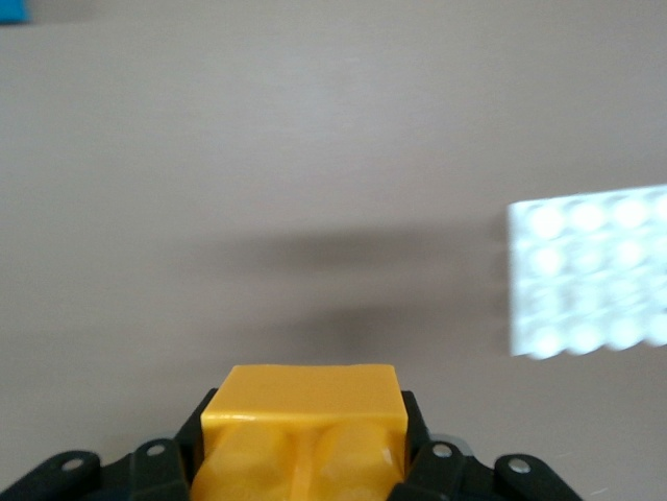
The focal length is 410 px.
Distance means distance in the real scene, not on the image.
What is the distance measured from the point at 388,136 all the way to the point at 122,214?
0.211 m

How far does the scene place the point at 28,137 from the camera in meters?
0.295

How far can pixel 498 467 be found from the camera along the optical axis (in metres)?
0.104

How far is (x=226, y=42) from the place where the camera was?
0.934 ft

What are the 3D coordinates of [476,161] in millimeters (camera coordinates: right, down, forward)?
(107, -71, 307)

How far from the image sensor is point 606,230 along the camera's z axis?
1.016 feet

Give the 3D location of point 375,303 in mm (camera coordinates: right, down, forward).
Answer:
(32, 39, 328)

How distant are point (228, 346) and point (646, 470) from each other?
394 millimetres

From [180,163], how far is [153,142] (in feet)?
0.080

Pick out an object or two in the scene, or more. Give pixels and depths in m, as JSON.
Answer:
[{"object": "yellow block", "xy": [301, 432], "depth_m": 0.119}]

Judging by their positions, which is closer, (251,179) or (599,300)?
(251,179)

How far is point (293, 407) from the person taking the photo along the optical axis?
0.407 feet

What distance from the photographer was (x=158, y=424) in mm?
345

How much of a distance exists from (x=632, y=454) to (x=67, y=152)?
1.769ft

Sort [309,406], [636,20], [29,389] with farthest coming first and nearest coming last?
1. [29,389]
2. [636,20]
3. [309,406]

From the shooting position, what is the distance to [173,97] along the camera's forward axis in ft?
0.956

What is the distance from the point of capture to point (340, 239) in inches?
12.46

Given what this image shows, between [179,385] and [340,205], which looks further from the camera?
[179,385]
